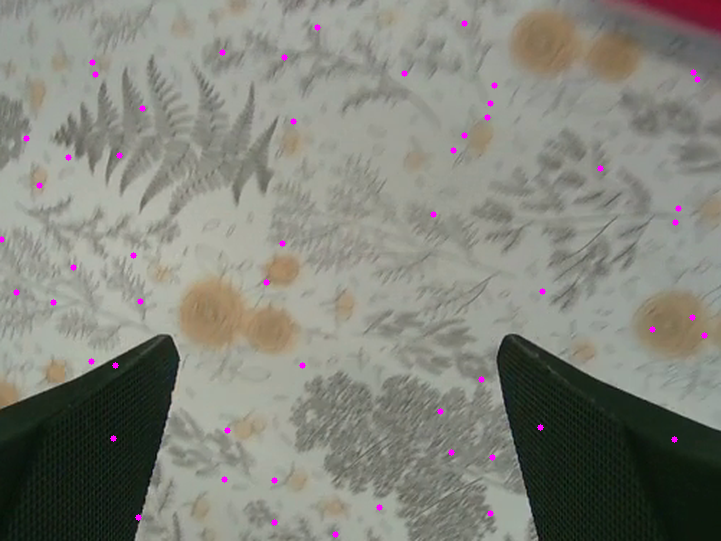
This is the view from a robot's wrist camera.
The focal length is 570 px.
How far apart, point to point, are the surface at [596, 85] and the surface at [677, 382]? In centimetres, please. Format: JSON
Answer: {"estimate_cm": 18.0}
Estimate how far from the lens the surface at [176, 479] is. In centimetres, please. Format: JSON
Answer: {"estimate_cm": 36.9}
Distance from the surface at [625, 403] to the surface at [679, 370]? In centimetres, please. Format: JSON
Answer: {"estimate_cm": 27.6}
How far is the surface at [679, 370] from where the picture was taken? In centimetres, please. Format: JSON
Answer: {"estimate_cm": 33.3}
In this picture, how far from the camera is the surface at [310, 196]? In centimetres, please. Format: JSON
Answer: {"estimate_cm": 35.7}
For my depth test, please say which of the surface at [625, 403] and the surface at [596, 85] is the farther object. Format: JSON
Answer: {"estimate": "surface at [596, 85]"}
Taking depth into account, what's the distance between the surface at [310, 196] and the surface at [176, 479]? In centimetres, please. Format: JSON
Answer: {"estimate_cm": 20.7}
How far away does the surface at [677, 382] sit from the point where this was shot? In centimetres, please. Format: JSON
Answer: {"estimate_cm": 33.3}
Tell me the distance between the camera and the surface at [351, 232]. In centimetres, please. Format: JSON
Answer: {"estimate_cm": 35.4}
